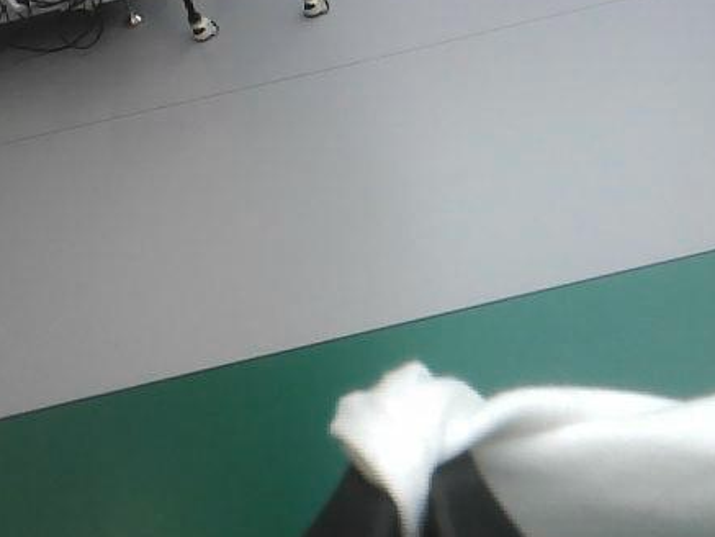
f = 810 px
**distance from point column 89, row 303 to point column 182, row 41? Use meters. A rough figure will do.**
~1.0 m.

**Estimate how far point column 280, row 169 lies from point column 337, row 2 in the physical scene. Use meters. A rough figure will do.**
~0.7 m.

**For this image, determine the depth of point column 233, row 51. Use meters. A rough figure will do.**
~2.4 m.

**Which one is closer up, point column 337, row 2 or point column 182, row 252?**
Point column 182, row 252.

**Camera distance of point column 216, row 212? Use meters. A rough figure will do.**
~1.9 m.

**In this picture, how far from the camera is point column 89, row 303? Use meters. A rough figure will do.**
~1.8 m.

